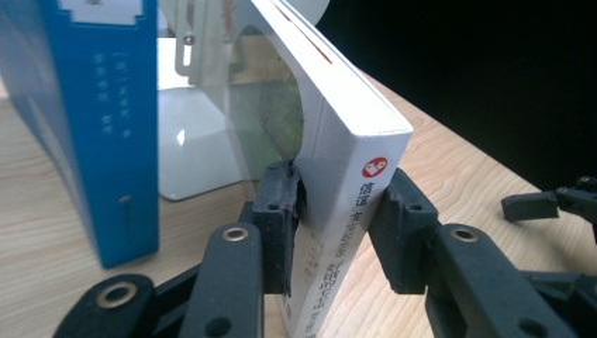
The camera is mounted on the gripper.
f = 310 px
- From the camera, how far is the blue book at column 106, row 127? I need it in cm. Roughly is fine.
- 10 centimetres.
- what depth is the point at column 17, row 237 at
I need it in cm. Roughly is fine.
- 15 centimetres.
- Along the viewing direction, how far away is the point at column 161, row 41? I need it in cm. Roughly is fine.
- 36 centimetres.
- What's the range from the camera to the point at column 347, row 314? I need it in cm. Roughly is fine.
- 17 centimetres.
